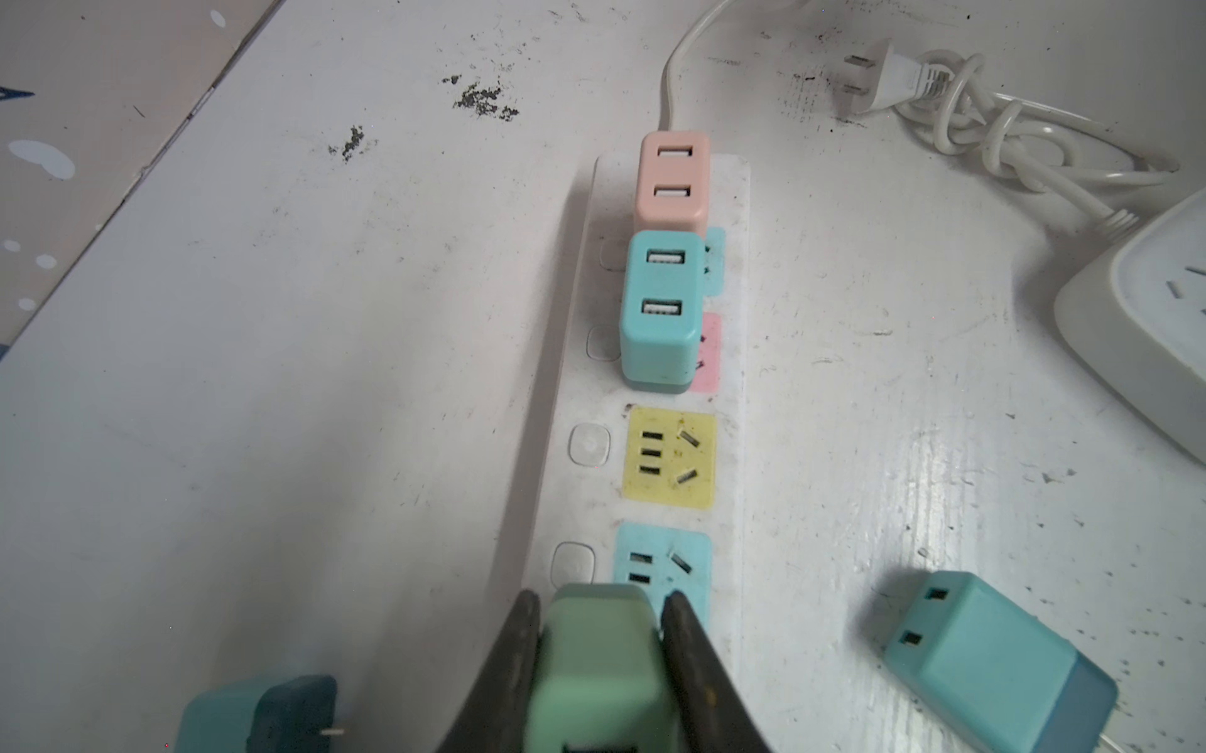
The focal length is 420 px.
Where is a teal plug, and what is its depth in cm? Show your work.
Location: (663, 280)
Edges: (621, 309), (701, 313)
Size in pixels = √((701 - 621)² + (313 - 309)²) = 80 px
Real size ≈ 2.5 cm
Depth = focal length × real size / size in pixels = 420 × 2.5 / 80 = 13.1 cm
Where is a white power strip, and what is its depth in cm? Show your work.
Location: (584, 508)
Edges: (554, 407), (743, 414)
Size in pixels = √((743 - 554)² + (414 - 407)²) = 189 px
Real size ≈ 7.5 cm
Depth = focal length × real size / size in pixels = 420 × 7.5 / 189 = 16.7 cm
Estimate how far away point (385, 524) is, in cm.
19.6
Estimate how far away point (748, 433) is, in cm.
19.2
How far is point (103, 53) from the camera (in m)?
0.296
